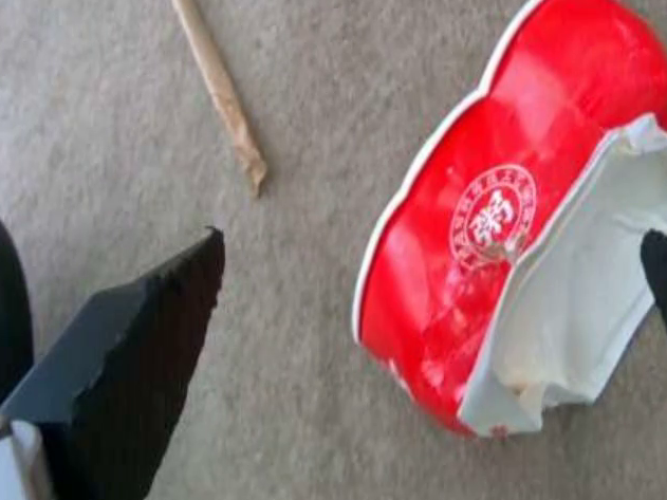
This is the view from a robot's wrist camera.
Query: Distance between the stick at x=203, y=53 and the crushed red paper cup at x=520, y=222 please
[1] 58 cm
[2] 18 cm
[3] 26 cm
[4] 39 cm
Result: [3]
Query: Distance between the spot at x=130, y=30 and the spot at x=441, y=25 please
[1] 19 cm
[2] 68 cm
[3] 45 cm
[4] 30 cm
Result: [4]
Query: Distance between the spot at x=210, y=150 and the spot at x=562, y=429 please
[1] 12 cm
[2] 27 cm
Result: [2]
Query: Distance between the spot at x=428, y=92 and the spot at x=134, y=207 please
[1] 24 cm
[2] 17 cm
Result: [1]
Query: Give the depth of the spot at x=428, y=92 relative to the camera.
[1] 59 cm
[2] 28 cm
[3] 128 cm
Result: [2]
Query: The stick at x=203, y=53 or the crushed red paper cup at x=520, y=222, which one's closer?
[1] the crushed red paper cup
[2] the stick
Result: [1]
